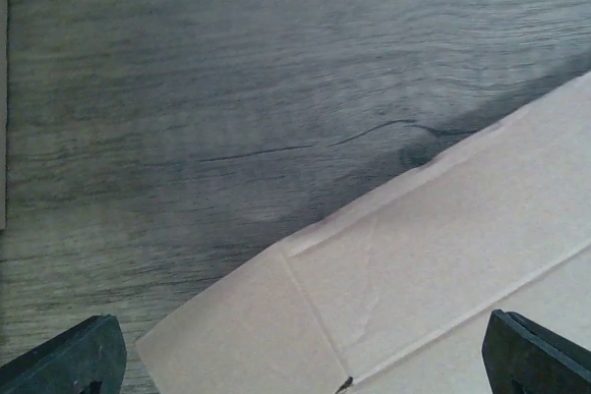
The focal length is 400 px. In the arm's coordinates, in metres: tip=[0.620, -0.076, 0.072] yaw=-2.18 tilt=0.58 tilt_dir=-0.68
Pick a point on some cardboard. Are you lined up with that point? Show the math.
Cardboard: pixel (507, 224)
Going straight down, the gripper lands at: (297, 306)
Offset right in the picture: about 0.084 m
Offset up in the picture: about 0.030 m
Picture right, in the arm's axes = (cos(yaw), sin(yaw)) = (cos(-2.18), sin(-2.18)) = (-0.572, -0.820)
Picture up, in the arm's axes = (-sin(yaw), cos(yaw)) = (0.820, -0.572)
Move = offset right * picture right + offset up * picture up = 0.084 * (-0.572, -0.820) + 0.030 * (0.820, -0.572) = (-0.023, -0.086) m
Target = tip + move = (0.620, -0.076) + (-0.023, -0.086) = (0.597, -0.162) m
Length of the move = sqrt((-0.023)^2 + (-0.086)^2) = 0.089 m
Lined up (within 0.02 m)? 0.089 >= 0.02, so no
